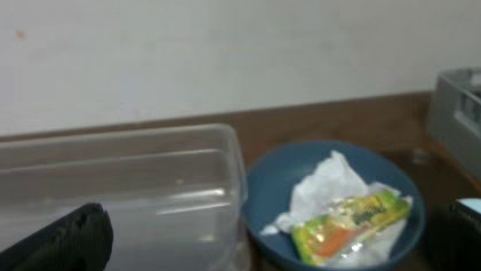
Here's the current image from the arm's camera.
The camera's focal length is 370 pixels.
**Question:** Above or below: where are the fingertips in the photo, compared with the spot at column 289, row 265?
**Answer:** above

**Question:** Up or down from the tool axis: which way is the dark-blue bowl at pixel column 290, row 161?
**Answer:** down

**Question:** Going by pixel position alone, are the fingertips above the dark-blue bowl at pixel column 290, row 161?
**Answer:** no

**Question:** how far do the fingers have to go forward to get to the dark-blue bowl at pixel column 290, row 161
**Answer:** 0.330 m

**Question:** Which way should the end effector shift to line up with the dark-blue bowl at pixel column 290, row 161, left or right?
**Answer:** right

